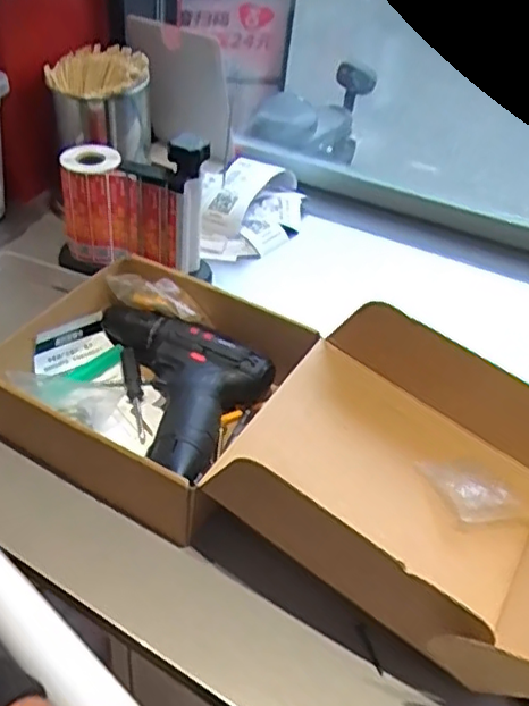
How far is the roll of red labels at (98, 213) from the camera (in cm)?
76.8
